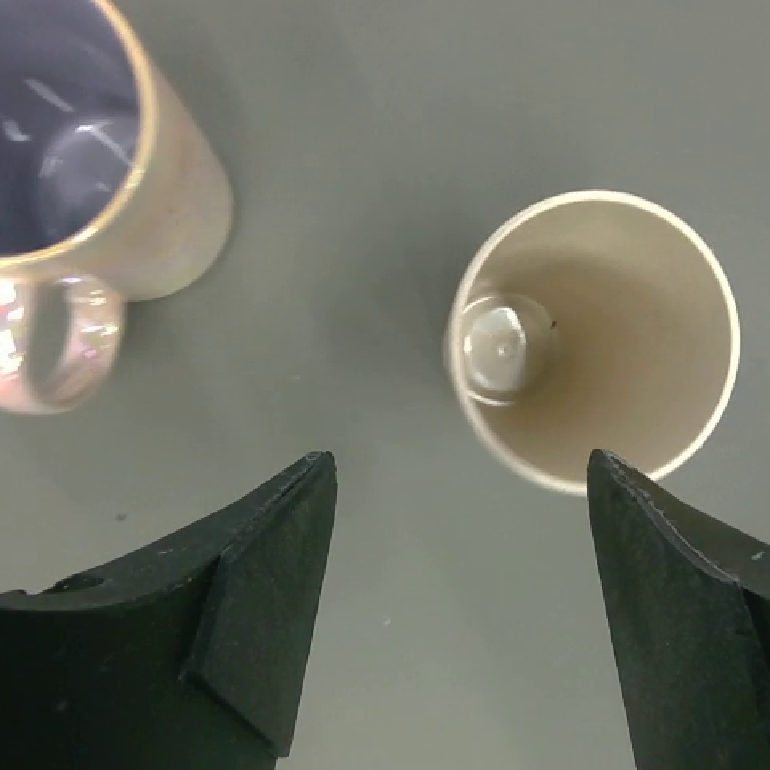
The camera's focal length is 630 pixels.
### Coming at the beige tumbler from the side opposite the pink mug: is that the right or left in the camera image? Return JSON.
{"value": "right"}

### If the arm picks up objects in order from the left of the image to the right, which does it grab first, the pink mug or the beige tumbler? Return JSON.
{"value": "the pink mug"}

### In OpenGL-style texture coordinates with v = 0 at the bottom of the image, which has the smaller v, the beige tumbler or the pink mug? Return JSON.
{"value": "the beige tumbler"}

